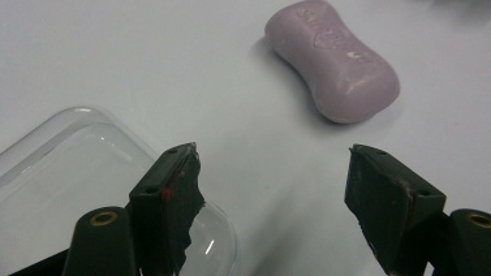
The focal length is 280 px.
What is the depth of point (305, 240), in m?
0.144
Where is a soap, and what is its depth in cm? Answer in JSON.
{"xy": [332, 60], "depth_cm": 15.5}
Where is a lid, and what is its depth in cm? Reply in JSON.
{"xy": [69, 195], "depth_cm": 15.9}
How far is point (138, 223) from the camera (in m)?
0.072
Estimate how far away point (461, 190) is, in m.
0.152
